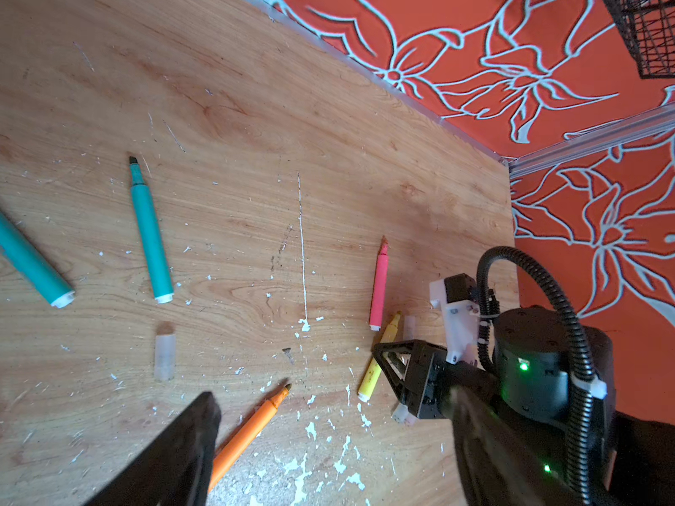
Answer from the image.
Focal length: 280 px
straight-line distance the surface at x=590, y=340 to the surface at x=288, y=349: 0.262 metres
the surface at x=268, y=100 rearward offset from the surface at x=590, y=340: 0.135 metres
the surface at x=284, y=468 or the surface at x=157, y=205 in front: the surface at x=157, y=205
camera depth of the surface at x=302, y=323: 0.334 metres
